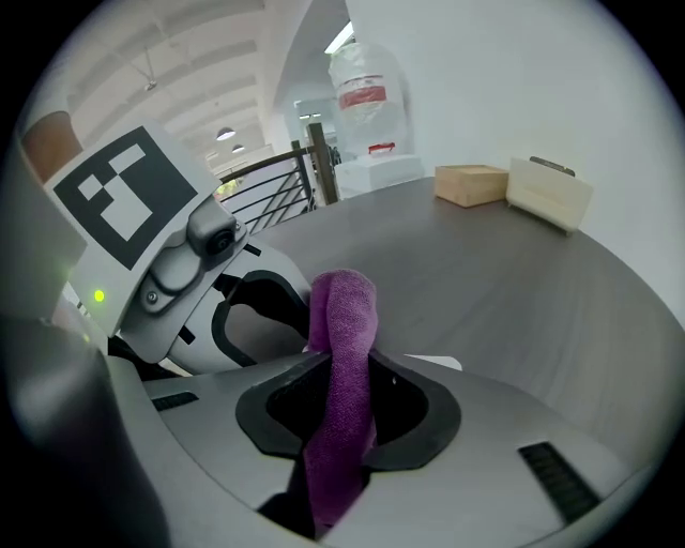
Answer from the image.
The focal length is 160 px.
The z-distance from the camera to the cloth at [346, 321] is 108 millimeters.
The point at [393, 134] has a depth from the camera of 496 millimeters.
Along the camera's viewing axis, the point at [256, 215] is 2208 millimeters out.
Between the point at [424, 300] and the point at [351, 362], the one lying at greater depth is the point at [424, 300].
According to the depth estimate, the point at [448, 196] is 355 millimeters from the camera.
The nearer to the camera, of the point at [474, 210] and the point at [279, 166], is the point at [474, 210].
